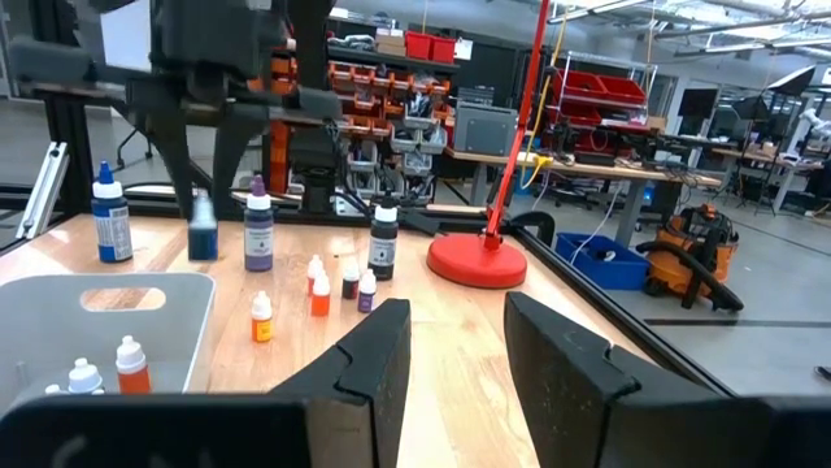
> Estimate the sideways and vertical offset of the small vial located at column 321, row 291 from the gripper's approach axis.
Go 11.3cm left and 15.3cm down.
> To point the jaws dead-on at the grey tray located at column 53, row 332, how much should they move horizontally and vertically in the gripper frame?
It's 29.0cm left and 12.3cm down in the gripper's frame.
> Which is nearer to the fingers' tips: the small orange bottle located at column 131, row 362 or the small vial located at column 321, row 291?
The small orange bottle is nearer.
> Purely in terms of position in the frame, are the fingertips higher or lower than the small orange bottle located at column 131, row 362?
In the frame, the fingertips appear higher than the small orange bottle located at column 131, row 362.
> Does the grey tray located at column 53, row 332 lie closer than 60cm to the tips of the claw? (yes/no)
Yes.
